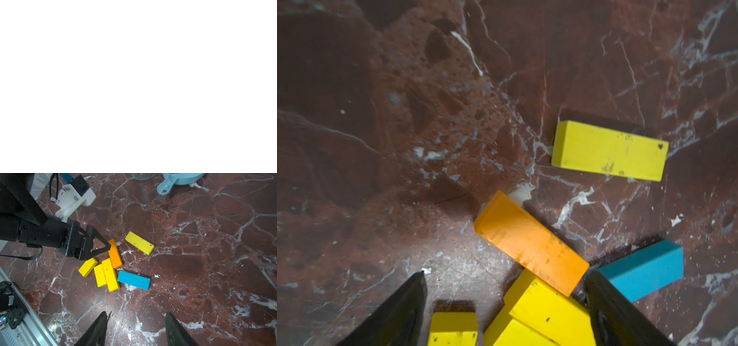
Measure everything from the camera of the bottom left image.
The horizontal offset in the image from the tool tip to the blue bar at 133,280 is 6 millimeters to the left.
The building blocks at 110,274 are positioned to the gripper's left.
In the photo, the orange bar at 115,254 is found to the left of the gripper.
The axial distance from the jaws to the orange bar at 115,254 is 213 millimeters.
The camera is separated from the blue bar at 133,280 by 267 millimeters.
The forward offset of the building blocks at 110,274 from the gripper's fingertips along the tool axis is 175 millimeters.
